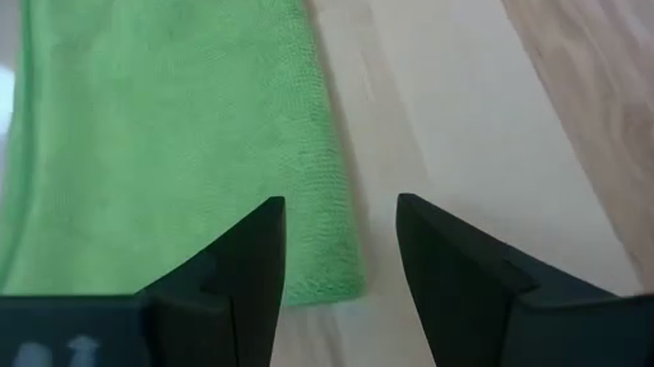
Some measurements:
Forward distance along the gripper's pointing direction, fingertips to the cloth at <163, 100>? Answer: That'd be 4 inches.
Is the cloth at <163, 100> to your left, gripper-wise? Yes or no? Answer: Yes.
